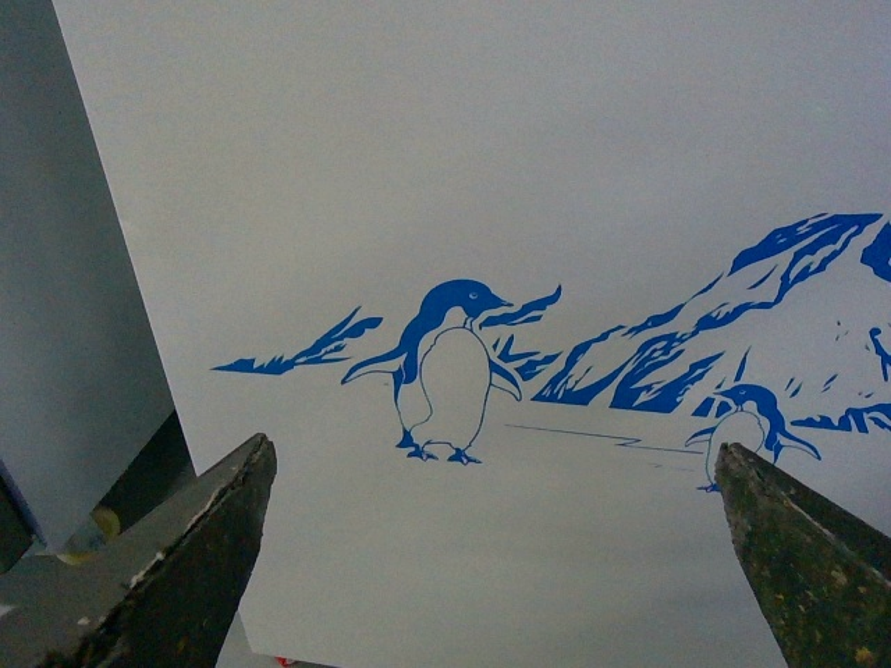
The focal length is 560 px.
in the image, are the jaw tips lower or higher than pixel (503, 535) higher
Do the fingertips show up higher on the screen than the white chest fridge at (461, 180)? no
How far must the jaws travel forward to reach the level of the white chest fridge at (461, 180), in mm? roughly 191 mm
